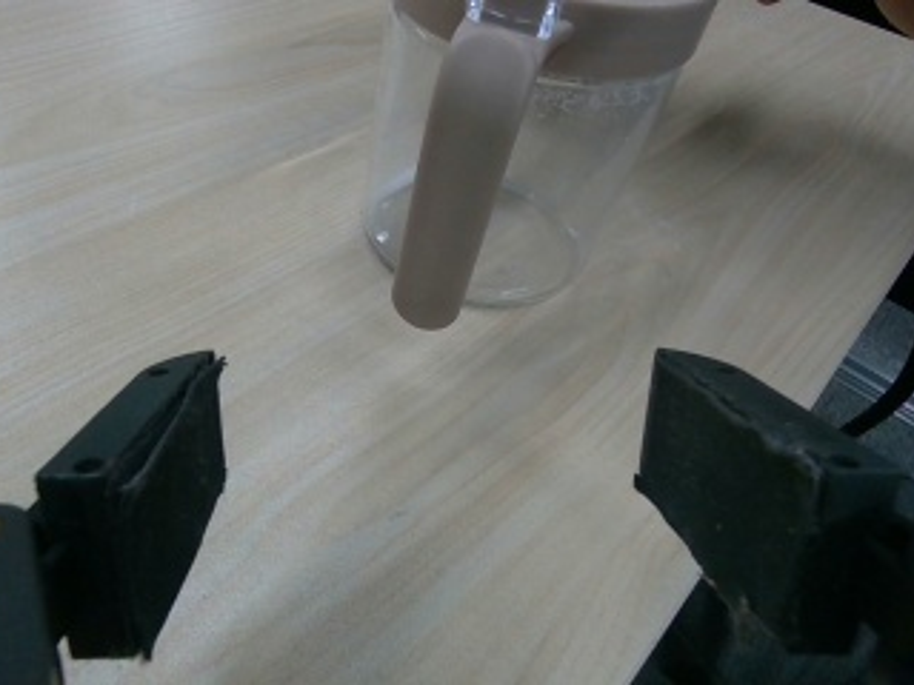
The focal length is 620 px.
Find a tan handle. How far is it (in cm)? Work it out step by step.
Position in the image: (498, 55)
Edges: (424, 148), (501, 178)
Apparent size = sqrt((501 - 424)^2 + (178 - 148)^2) = 83 px
Actual size: about 1.7 cm
Depth = focal length * actual size / apparent size = 620 * 1.7 / 83 = 12.7 cm
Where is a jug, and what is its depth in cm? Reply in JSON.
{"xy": [526, 81], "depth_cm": 11.8}
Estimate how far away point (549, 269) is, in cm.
19.0
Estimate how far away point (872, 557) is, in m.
0.06
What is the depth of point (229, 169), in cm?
23.0
